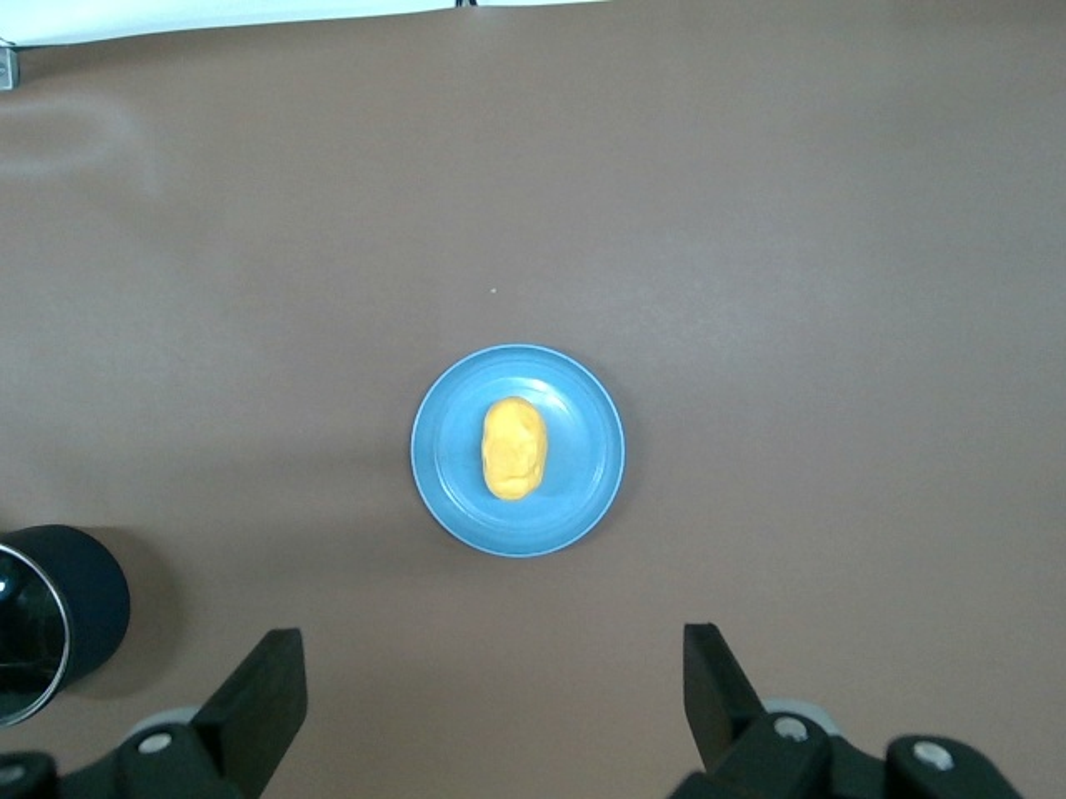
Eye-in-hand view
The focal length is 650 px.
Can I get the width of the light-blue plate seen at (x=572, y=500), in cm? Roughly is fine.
20 cm
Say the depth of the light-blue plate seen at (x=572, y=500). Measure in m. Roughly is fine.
0.61 m
